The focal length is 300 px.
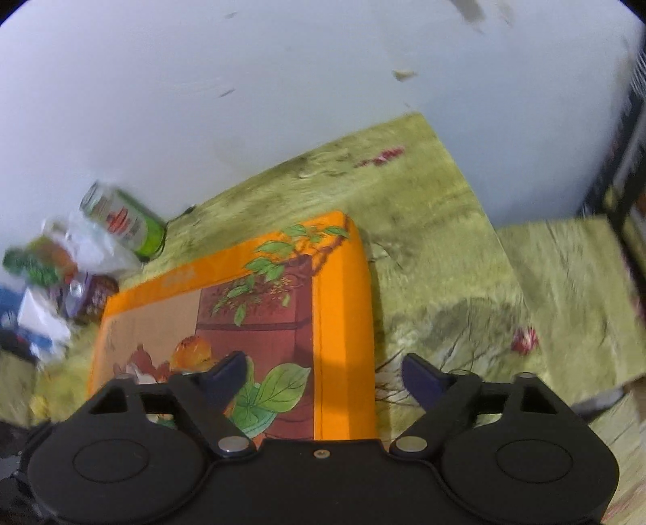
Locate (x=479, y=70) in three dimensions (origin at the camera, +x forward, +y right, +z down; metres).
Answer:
(0.299, 0.214, -0.289)

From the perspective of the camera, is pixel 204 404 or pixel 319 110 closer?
pixel 204 404

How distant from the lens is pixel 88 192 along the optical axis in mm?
355

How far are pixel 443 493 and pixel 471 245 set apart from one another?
26.0 cm

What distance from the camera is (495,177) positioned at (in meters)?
0.487

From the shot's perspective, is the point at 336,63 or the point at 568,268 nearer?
the point at 336,63

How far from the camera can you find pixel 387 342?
257 millimetres

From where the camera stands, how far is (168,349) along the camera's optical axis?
0.915 feet

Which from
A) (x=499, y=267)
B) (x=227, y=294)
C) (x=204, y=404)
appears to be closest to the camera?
(x=204, y=404)

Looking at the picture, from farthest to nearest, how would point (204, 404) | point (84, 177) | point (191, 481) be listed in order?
1. point (84, 177)
2. point (204, 404)
3. point (191, 481)

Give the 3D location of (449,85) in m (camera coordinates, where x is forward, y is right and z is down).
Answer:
(0.326, 0.174, -0.268)

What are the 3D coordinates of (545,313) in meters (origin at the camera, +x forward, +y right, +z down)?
(0.458, 0.420, 0.063)

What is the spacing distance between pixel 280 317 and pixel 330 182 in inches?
8.08

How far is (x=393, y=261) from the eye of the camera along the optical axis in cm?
28.8

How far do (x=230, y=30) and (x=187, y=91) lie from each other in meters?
0.097

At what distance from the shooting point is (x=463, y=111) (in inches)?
14.29

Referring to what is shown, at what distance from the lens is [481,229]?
26.4 cm

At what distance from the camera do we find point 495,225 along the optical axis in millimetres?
620

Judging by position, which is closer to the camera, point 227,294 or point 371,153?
point 227,294

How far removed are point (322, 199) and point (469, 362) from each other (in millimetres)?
248

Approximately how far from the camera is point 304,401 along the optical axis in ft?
0.660

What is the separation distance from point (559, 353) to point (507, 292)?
35.2 centimetres

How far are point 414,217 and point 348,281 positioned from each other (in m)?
0.120
